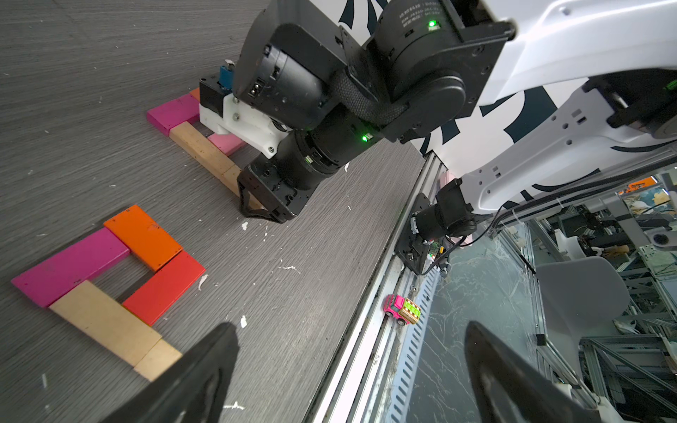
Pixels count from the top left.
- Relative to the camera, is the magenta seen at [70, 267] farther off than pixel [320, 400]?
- nope
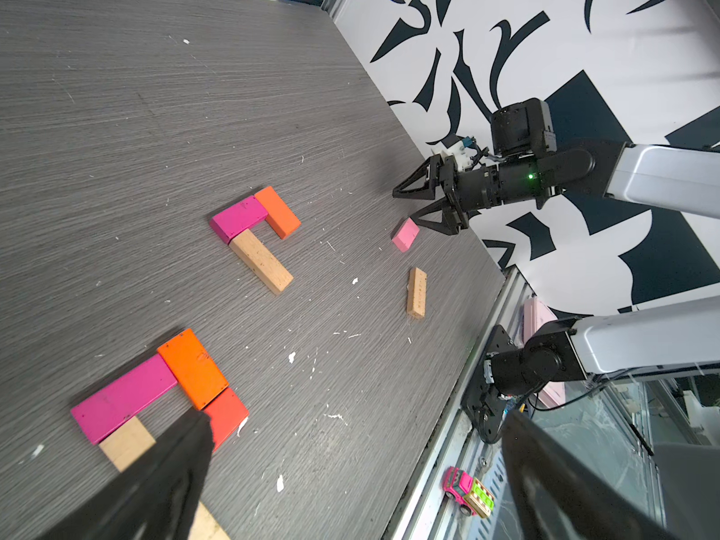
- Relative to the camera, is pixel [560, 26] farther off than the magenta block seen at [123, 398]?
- yep
